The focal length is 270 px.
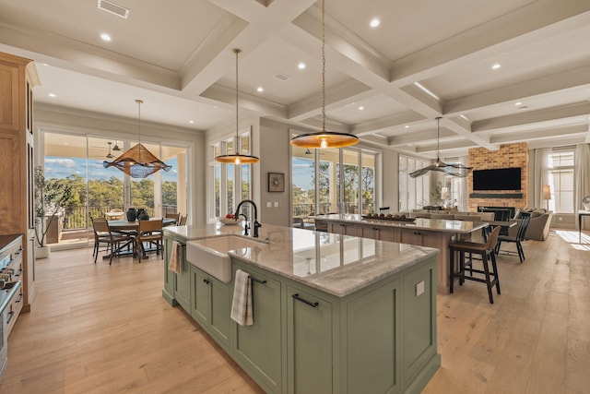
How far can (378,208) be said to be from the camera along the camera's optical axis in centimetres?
952

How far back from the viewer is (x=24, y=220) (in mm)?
2977

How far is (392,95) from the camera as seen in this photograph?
455 centimetres

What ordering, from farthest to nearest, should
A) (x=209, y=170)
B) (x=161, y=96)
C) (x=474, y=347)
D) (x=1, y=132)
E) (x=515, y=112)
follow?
1. (x=209, y=170)
2. (x=515, y=112)
3. (x=161, y=96)
4. (x=1, y=132)
5. (x=474, y=347)

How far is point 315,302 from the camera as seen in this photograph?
1353 mm

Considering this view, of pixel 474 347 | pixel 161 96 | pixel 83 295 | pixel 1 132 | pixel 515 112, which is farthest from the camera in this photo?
pixel 515 112

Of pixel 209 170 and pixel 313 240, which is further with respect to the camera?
pixel 209 170

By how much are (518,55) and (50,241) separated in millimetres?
9995

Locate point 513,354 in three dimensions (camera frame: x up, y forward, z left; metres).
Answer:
(-1.29, 2.21, -1.78)

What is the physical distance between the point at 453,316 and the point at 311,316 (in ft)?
7.54

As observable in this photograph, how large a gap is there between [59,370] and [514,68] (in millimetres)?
6484

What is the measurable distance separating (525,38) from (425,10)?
1135mm

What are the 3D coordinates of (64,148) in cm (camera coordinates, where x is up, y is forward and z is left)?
(115, 636, 543)

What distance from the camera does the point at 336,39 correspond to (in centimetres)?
315

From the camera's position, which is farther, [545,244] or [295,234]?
[545,244]

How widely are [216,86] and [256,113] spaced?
39.7 inches

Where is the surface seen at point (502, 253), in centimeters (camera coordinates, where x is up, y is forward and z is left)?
(-120, 578, -444)

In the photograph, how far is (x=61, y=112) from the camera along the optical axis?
601 cm

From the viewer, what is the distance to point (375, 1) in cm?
270

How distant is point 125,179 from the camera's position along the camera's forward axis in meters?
7.01

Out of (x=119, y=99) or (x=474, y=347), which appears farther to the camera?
(x=119, y=99)

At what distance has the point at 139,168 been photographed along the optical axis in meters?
5.24

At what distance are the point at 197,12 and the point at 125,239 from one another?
435 centimetres
